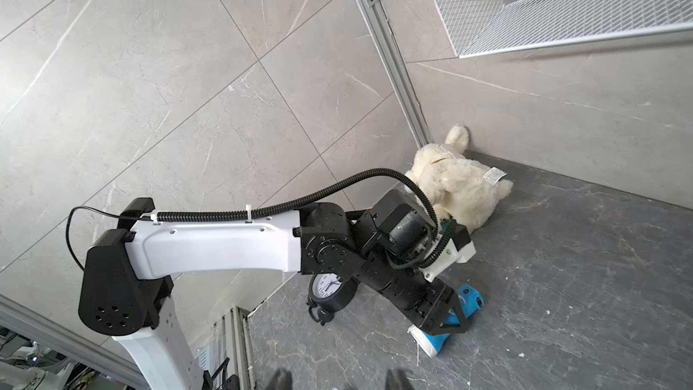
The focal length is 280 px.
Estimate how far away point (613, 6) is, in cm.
25.9
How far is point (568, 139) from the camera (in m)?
0.475
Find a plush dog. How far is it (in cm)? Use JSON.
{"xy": [464, 188], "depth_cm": 50.6}
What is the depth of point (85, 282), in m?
0.276
